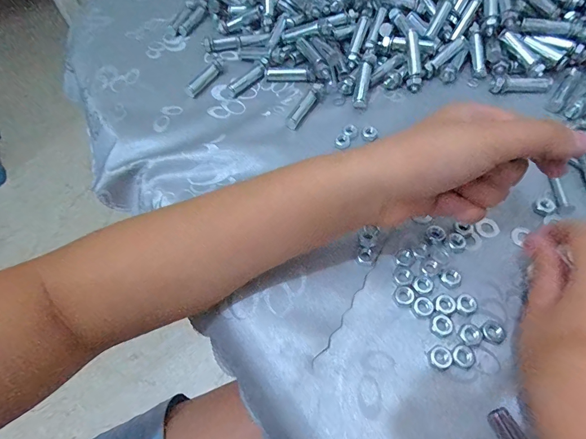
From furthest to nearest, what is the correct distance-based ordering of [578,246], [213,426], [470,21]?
[470,21]
[213,426]
[578,246]

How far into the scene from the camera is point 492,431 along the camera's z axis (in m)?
0.20

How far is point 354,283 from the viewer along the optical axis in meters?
0.25

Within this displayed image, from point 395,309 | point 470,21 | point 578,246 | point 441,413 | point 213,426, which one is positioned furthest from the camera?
point 470,21

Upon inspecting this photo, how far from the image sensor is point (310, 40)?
0.36 metres

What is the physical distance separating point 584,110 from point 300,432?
13.51 inches

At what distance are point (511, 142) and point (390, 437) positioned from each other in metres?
0.17

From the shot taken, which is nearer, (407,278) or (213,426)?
(407,278)

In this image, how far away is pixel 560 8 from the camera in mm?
335

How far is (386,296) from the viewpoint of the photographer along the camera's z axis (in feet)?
0.79

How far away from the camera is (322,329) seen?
0.23 metres

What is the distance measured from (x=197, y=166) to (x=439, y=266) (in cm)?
20.9

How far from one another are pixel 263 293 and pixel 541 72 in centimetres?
31.9

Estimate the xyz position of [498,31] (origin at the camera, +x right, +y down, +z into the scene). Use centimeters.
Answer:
(19.4, -17.7, 33.3)

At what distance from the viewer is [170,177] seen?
11.91 inches

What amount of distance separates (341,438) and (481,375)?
9.2cm

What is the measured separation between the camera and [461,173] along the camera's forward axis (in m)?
0.18

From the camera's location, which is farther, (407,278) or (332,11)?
(332,11)

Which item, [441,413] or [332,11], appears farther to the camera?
[332,11]

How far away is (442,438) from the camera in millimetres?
199

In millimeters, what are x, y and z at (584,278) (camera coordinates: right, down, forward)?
(138, 28, 167)

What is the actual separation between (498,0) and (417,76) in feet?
0.37

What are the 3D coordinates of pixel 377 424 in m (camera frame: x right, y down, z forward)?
(0.049, 0.120, 0.206)
